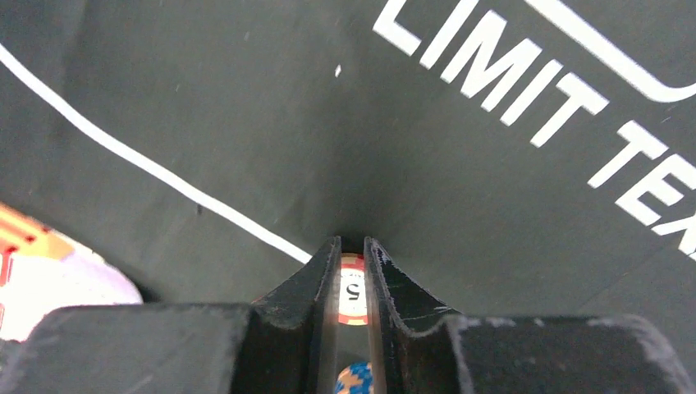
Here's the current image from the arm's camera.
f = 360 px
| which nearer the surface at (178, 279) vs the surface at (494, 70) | the surface at (494, 70) |
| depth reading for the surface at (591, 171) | 12.4 cm |
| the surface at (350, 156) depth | 13.4 cm |
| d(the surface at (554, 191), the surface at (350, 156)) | 7.6 cm |
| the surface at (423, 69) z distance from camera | 11.7 cm |
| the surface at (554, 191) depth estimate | 13.0 cm |
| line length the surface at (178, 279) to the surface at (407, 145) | 13.0 cm |
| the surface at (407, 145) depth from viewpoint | 12.9 cm |
